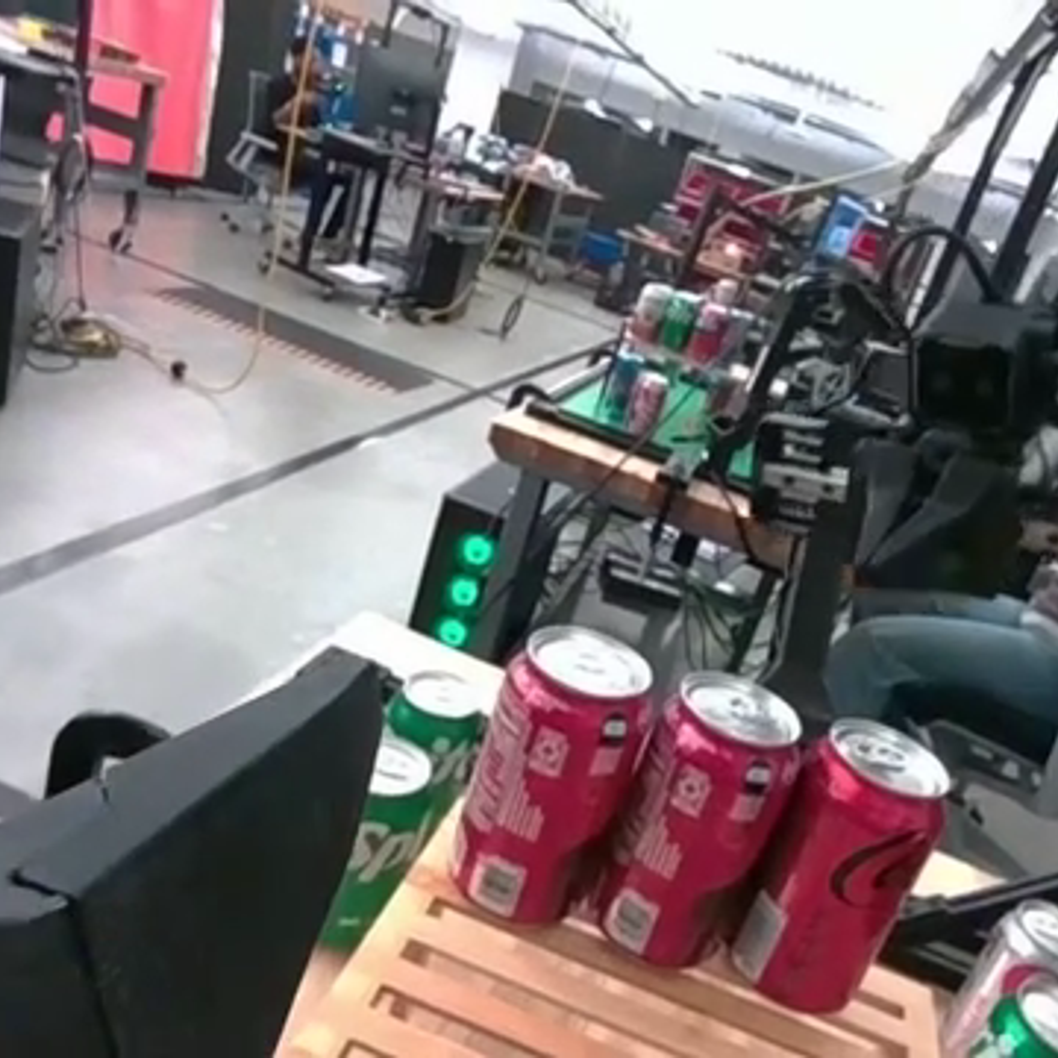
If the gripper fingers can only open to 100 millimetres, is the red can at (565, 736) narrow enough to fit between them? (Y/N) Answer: Y
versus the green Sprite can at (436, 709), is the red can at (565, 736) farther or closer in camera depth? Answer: closer
